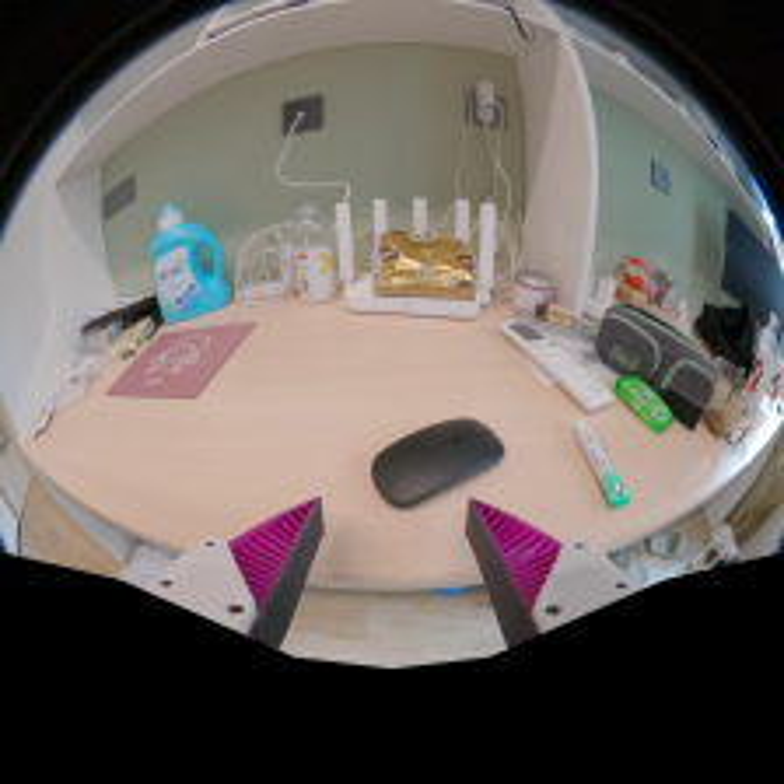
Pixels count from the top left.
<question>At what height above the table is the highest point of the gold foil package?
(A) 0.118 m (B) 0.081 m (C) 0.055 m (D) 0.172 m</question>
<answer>(A) 0.118 m</answer>
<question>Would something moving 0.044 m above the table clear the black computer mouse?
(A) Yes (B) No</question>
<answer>(A) Yes</answer>
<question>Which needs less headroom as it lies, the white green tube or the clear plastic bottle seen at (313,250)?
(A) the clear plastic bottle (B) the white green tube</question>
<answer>(B) the white green tube</answer>
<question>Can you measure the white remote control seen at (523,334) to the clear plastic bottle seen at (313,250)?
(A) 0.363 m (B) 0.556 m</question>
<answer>(A) 0.363 m</answer>
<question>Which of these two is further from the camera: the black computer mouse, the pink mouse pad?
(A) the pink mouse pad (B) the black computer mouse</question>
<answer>(A) the pink mouse pad</answer>
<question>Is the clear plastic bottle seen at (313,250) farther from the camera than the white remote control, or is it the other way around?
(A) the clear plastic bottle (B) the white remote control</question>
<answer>(A) the clear plastic bottle</answer>
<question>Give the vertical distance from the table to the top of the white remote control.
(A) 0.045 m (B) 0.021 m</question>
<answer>(B) 0.021 m</answer>
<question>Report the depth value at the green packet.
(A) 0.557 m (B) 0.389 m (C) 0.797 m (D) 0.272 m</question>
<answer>(D) 0.272 m</answer>
